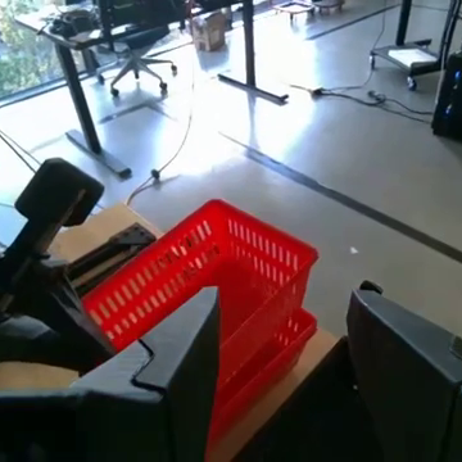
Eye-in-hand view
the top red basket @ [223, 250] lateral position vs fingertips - 32 millimetres to the left
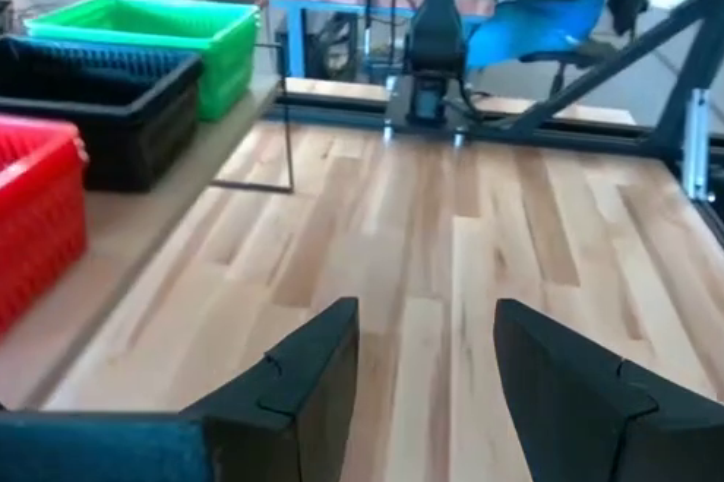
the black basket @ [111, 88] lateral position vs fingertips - 237 millimetres to the left
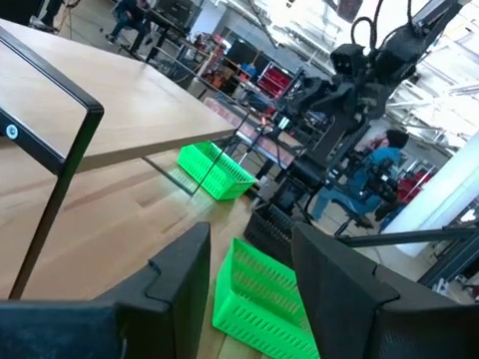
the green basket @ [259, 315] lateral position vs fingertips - 22 millimetres to the right
